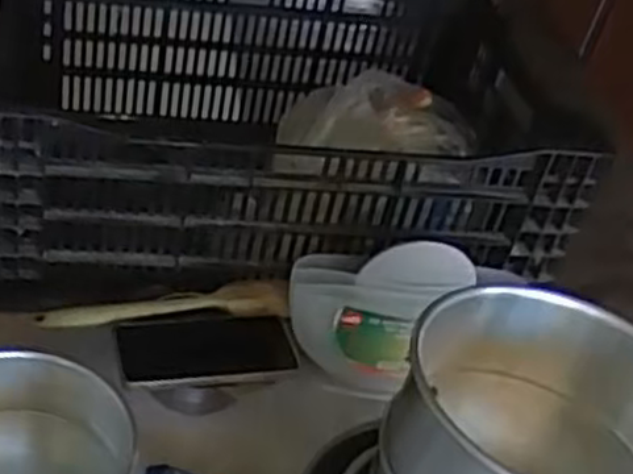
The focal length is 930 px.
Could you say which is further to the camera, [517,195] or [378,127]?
[378,127]

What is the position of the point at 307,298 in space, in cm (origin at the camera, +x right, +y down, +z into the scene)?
(-1.0, 5.8, 87.7)

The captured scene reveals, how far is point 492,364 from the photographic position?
68.5 centimetres

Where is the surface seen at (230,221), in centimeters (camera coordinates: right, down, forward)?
(-8.0, -1.4, 86.0)

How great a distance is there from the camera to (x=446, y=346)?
690 millimetres

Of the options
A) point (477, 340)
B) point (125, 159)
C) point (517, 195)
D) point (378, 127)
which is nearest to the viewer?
point (477, 340)

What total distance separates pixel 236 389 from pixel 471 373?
212 millimetres

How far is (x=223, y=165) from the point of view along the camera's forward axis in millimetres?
839

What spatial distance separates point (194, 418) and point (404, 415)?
0.845 ft

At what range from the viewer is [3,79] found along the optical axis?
3.938 ft

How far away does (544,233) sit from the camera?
3.115 feet

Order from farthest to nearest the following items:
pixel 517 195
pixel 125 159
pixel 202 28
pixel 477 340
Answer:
pixel 202 28
pixel 517 195
pixel 125 159
pixel 477 340

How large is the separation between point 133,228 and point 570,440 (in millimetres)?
419

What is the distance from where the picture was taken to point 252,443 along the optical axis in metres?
0.794

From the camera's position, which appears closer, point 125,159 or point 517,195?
point 125,159

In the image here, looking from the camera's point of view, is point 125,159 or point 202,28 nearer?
point 125,159

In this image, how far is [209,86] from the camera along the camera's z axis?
1.219m

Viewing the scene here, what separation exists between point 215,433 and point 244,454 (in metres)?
0.031

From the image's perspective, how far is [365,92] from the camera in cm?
107.9

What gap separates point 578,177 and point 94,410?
500 mm

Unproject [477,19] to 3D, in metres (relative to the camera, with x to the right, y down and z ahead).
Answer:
(0.193, -0.267, 1.183)

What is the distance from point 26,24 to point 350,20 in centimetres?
40.8

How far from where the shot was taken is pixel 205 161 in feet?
2.746
